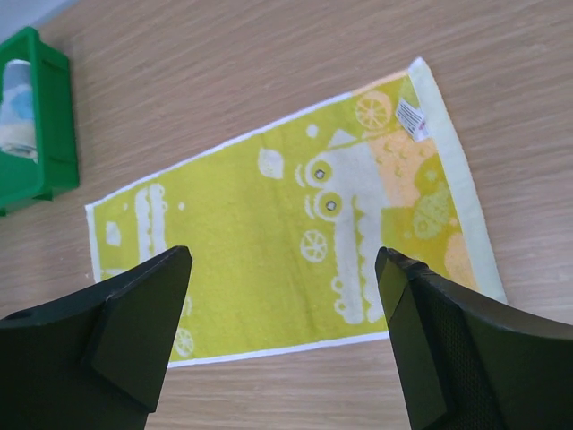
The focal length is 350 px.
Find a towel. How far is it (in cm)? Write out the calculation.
Pixel: (283, 212)
Endpoints: (246, 133), (331, 345)
Apparent size = √((331 - 246)² + (345 - 133)²) = 228 px
True size ≈ 24.6 cm
Distance from the camera = focal length · true size / apparent size = 350 · 24.6 / 228 = 37.8 cm
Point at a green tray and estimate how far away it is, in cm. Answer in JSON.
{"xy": [56, 129], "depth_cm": 49.4}
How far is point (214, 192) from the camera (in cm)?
41.7
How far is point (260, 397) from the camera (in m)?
0.378
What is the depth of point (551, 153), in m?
0.282
